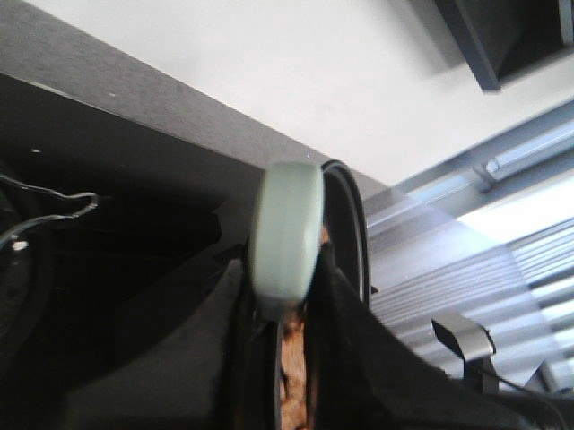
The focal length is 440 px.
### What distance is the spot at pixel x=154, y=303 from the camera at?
~373 millimetres.

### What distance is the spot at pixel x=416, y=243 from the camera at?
~1135 millimetres.

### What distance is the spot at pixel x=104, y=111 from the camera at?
~440 millimetres.

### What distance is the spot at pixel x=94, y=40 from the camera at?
~478 millimetres.

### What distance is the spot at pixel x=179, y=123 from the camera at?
~540 millimetres.

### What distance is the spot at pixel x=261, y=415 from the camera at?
~140 millimetres.

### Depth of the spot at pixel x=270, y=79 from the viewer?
~628 millimetres.

